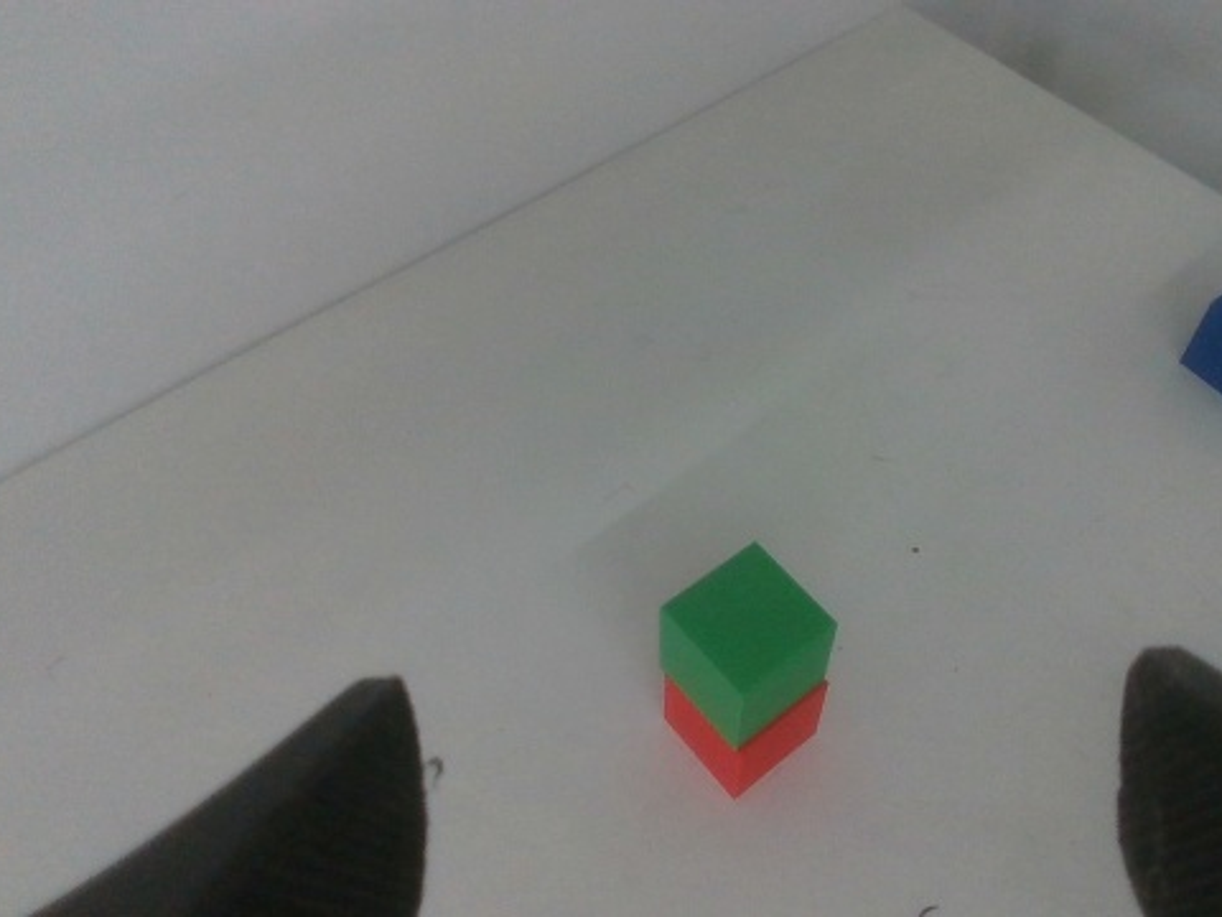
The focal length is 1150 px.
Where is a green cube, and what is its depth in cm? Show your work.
Location: (749, 632)
Endpoints: (693, 585), (796, 698)
Span in pixels = √((796 − 693)² + (698 − 585)²) = 153 px
True span ≈ 6.1 cm
Distance from the camera = focal length × true span ÷ span in pixels = 1150 × 6.1 ÷ 153 = 45.8 cm
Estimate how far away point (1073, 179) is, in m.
0.785
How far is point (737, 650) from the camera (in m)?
0.427
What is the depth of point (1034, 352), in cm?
68.2
